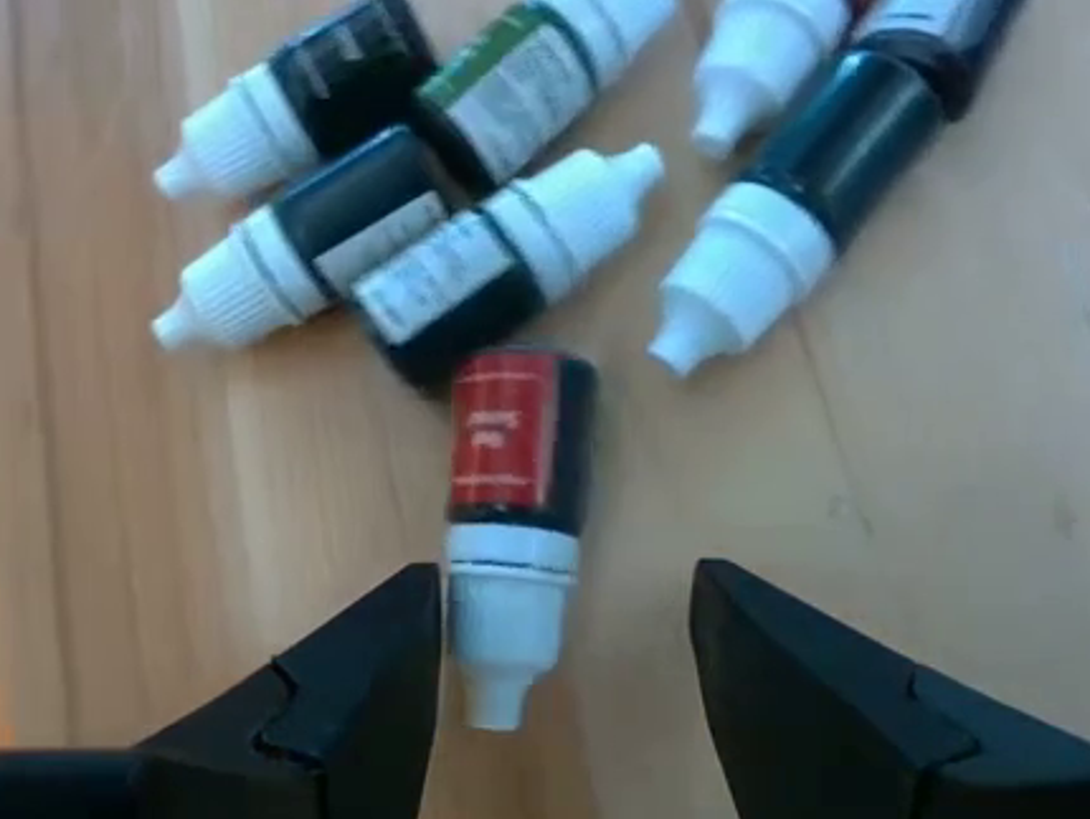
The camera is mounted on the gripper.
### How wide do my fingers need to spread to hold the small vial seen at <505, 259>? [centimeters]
About 1.6 centimeters

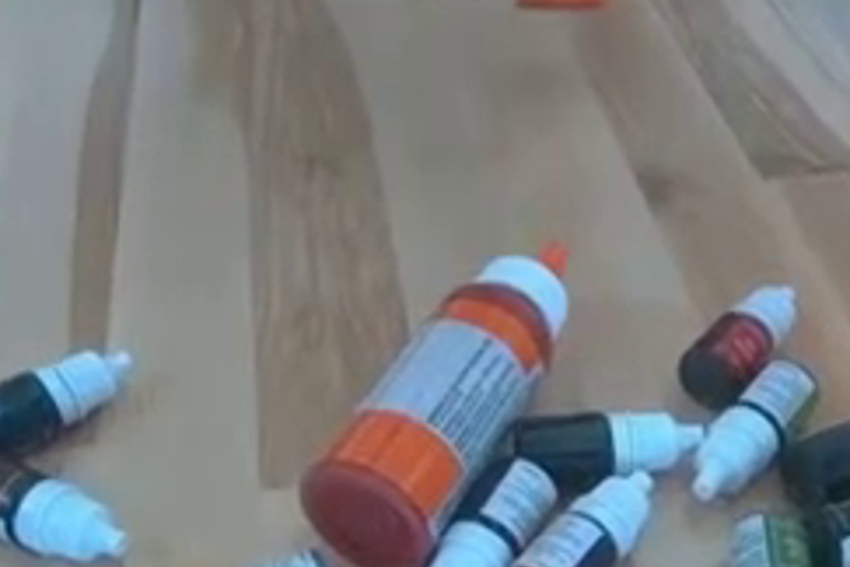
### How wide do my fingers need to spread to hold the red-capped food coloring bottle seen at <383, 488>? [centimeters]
About 3.2 centimeters

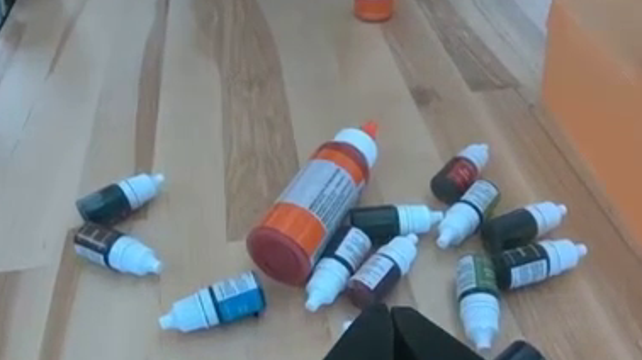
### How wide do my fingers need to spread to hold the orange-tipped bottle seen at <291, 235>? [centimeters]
About 3.2 centimeters

